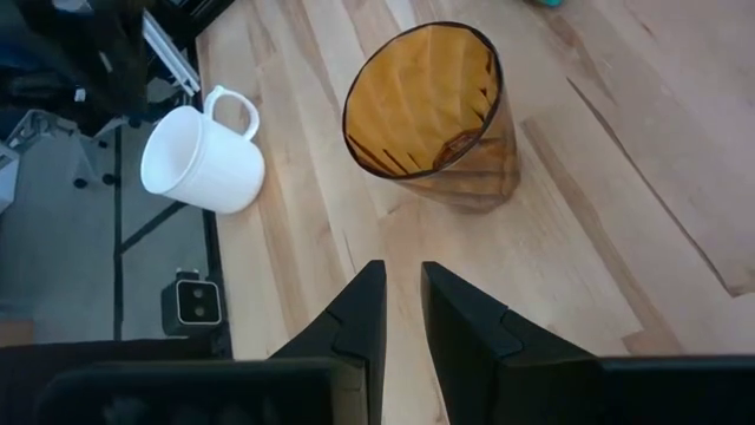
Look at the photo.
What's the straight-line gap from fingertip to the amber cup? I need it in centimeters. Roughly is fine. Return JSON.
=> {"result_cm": 19}
